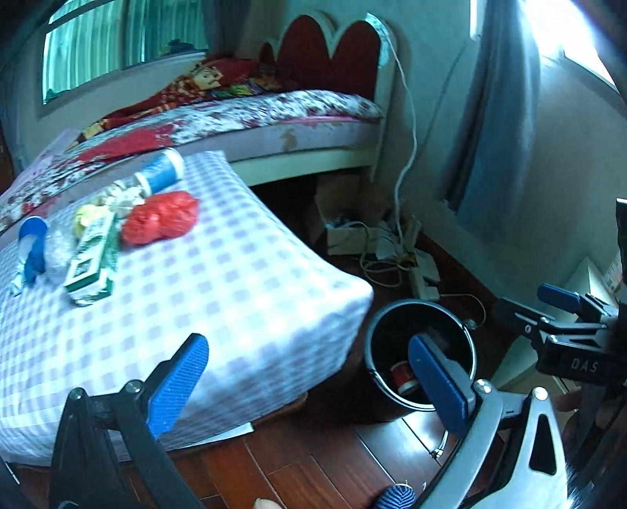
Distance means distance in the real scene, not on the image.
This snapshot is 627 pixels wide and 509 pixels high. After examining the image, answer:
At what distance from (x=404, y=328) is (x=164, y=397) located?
1.767 ft

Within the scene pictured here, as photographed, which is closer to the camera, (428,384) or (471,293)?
(428,384)

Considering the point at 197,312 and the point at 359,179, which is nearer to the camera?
the point at 197,312

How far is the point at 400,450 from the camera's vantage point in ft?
1.40

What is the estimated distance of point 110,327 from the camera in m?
0.17

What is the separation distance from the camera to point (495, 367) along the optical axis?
0.56m

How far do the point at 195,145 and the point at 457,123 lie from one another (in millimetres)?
847

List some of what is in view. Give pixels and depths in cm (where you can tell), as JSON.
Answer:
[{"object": "green-and-white carton", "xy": [91, 262]}, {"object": "black bin", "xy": [392, 313], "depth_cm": 46.4}, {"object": "blue-and-white bottle", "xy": [162, 170], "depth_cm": 33.6}, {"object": "purple-checked cloth", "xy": [242, 282], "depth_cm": 21.8}, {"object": "bed", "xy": [297, 114], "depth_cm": 67.2}, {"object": "red plastic bag", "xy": [160, 217], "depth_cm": 24.4}]

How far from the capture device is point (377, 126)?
83.9 centimetres

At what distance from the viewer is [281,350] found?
0.20m

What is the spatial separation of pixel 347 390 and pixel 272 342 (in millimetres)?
461

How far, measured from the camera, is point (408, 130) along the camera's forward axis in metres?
0.79

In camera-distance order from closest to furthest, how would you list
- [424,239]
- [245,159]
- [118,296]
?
[118,296]
[245,159]
[424,239]

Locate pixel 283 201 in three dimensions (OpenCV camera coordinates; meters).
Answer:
(-0.114, -0.330, 1.168)

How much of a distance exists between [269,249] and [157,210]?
0.15 meters

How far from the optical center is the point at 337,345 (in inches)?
10.62

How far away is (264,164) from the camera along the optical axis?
0.72 meters

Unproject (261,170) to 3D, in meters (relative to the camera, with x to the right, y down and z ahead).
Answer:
(-0.145, -0.315, 0.724)
